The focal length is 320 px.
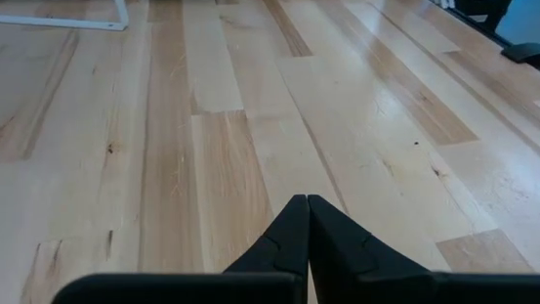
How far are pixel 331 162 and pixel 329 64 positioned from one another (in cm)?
14.0

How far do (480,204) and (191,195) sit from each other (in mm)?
188

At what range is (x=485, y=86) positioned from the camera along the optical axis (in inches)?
11.89

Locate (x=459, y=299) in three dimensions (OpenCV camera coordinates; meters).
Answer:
(0.021, 0.017, 0.035)

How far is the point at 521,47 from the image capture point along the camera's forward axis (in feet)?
1.150

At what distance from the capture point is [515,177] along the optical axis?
218 mm

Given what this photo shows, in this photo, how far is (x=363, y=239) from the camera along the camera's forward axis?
0.234 ft

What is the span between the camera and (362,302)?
0.054 m

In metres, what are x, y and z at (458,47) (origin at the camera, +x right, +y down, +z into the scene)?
(0.220, -0.122, 0.361)

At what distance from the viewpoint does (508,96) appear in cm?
29.0

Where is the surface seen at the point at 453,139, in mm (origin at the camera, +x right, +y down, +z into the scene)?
(146, -10, 245)

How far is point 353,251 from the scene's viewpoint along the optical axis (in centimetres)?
6.6

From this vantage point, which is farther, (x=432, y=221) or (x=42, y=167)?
(x=42, y=167)

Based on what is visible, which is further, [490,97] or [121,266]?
[490,97]

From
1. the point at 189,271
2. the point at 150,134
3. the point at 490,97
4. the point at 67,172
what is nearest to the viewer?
the point at 189,271

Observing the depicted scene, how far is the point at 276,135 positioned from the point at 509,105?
0.716ft

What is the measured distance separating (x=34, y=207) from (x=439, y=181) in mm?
261

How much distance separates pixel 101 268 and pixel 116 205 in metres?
0.040

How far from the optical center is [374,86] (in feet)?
0.970

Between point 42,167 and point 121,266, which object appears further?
point 42,167

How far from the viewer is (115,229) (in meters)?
0.184

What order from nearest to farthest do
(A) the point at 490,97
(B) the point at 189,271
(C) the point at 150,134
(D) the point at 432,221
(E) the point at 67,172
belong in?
(B) the point at 189,271, (D) the point at 432,221, (E) the point at 67,172, (C) the point at 150,134, (A) the point at 490,97

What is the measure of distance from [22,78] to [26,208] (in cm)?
16.3
